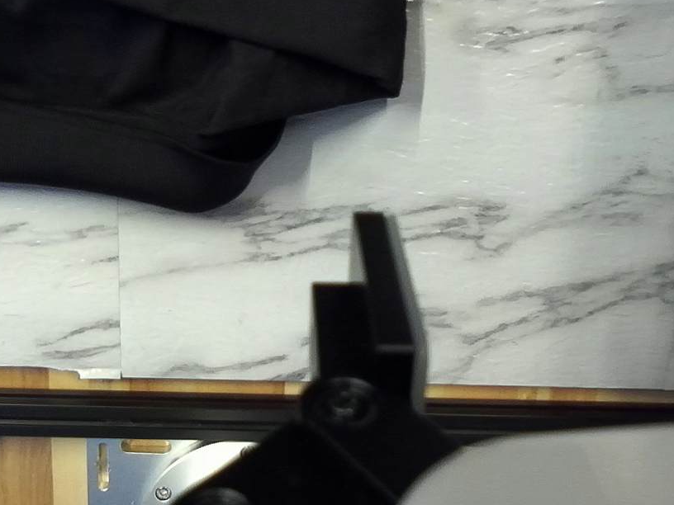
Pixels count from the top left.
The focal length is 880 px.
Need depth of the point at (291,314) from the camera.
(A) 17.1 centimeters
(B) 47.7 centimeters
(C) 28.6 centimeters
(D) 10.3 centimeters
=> (B)
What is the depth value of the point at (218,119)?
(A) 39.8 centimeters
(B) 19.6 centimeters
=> (A)
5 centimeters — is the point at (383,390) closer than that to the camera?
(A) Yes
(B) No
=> (B)
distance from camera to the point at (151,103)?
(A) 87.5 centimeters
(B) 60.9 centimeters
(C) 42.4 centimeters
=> (C)
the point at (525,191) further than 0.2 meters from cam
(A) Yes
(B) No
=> (A)
